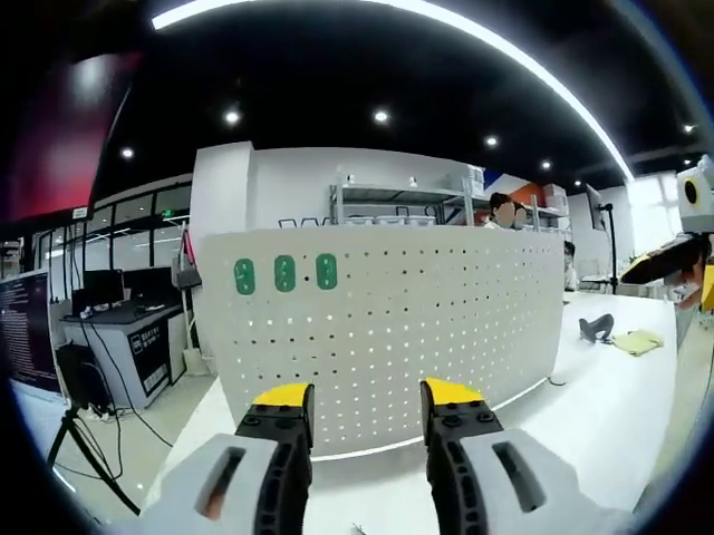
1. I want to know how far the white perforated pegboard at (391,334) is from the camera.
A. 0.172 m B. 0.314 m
B.
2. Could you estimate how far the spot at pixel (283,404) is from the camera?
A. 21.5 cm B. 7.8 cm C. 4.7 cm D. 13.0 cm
B.
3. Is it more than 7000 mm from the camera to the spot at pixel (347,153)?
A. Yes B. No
B.
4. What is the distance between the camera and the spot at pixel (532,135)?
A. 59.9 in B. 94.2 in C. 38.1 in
B.
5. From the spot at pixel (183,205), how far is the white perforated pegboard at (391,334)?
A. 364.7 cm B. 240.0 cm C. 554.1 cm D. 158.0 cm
A.
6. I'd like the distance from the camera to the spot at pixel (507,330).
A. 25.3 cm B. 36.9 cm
B.
